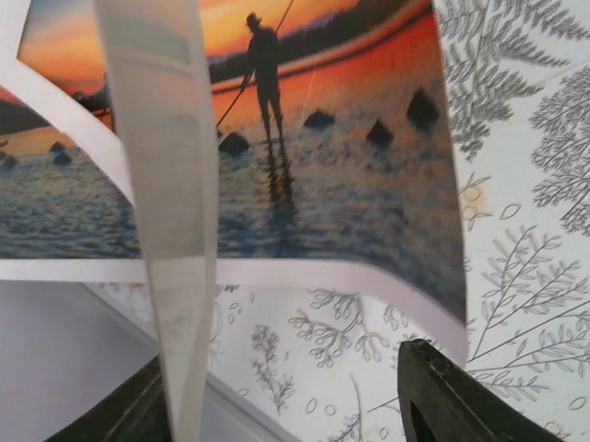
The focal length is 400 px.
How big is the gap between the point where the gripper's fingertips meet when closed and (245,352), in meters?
0.157

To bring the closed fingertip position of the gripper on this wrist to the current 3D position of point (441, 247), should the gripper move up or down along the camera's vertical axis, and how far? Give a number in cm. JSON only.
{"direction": "up", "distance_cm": 2.2}

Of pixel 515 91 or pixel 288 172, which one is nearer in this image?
pixel 515 91

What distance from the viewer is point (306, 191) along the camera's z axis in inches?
8.44

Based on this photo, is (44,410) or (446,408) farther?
(44,410)

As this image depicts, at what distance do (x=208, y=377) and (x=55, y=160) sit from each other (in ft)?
0.624

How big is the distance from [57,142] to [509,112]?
0.944ft

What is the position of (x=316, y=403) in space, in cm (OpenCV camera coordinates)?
(1.2, 10.4, 22.7)

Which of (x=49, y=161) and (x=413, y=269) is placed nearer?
(x=413, y=269)

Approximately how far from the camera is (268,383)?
0.238m

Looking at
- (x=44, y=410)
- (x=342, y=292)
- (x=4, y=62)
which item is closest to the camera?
(x=342, y=292)

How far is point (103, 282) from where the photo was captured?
0.928 ft

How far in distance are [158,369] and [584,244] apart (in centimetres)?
17.6

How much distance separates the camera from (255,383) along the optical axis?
9.53 inches

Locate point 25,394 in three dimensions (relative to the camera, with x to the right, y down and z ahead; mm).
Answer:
(-171, 110, 249)

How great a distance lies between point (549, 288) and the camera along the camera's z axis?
6.91 inches

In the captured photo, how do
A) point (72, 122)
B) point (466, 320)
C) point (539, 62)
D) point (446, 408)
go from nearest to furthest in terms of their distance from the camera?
point (446, 408) < point (539, 62) < point (466, 320) < point (72, 122)

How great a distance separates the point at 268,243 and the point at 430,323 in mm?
95

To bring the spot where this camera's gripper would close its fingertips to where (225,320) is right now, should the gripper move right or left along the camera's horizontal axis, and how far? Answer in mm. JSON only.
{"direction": "left", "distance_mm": 44}

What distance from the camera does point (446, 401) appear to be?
0.068m

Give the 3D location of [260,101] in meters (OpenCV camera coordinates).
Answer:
(-0.019, -0.065, 0.218)

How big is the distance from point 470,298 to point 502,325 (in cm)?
1.8

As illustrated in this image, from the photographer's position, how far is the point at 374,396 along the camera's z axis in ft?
0.700

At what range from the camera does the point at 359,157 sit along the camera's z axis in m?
0.201

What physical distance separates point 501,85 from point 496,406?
0.154 metres

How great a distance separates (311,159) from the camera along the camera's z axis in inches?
8.30

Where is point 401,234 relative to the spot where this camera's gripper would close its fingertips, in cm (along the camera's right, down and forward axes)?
(5.2, -2.8, 10.2)
